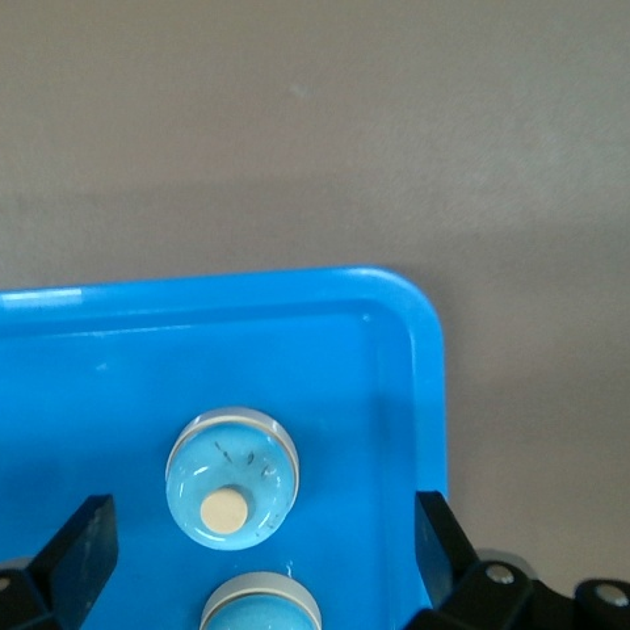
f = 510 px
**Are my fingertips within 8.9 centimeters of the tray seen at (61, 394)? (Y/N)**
N.

